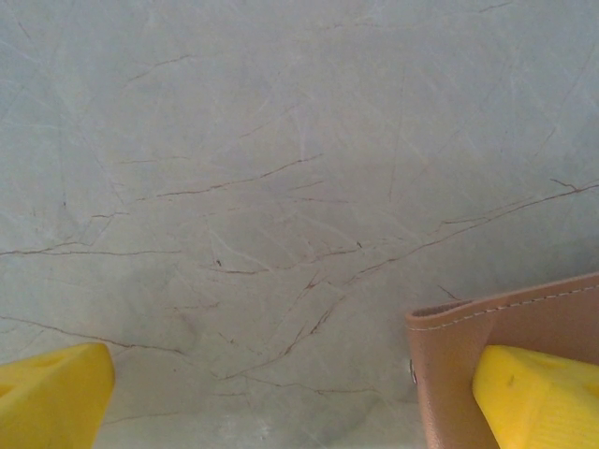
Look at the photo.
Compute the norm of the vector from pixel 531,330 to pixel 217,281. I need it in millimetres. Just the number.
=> 81
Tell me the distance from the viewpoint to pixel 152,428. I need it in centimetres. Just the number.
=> 9.8
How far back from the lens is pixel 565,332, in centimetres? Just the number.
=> 9.2
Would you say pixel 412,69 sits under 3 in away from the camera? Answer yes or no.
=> no
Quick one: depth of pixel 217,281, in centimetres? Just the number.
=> 9.7
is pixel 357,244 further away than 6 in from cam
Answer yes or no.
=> no
